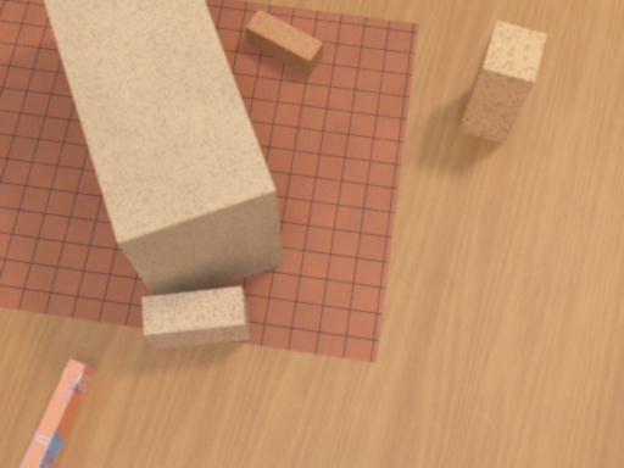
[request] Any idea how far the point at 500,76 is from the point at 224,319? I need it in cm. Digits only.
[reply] 23
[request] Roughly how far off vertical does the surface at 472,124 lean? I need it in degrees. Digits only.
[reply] 0
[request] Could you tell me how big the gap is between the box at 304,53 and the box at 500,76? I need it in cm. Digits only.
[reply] 11
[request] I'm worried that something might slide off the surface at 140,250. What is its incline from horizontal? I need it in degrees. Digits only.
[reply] 90
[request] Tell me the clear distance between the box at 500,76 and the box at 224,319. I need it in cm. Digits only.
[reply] 20
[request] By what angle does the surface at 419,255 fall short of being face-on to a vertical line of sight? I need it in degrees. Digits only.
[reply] 0
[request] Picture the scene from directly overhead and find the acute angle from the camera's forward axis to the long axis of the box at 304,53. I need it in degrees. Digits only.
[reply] 59
